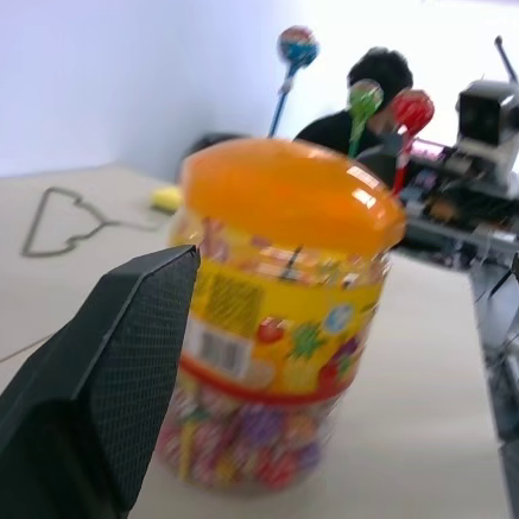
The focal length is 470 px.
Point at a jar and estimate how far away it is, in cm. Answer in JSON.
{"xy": [279, 341], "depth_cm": 25.3}
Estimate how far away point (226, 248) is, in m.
0.250
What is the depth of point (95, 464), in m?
0.061
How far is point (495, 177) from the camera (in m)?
0.386
